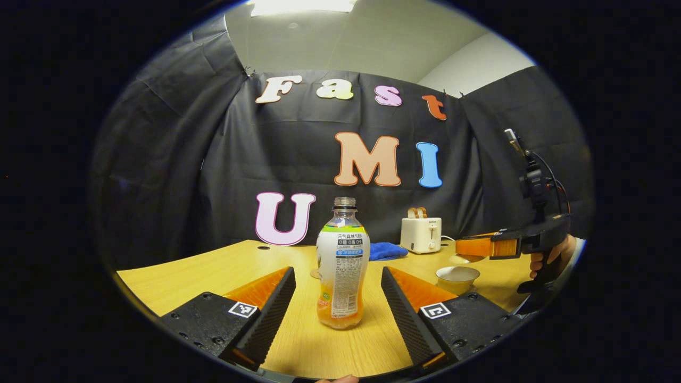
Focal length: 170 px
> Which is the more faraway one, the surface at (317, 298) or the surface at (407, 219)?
surface at (407, 219)
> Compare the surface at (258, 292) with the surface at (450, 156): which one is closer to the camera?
surface at (258, 292)
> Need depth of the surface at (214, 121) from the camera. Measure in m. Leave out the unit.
0.672
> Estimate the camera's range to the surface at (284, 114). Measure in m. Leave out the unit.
0.838
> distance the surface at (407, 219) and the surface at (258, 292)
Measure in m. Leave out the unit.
0.721
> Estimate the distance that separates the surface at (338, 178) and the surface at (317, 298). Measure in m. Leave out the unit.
0.664
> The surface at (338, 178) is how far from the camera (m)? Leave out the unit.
0.842
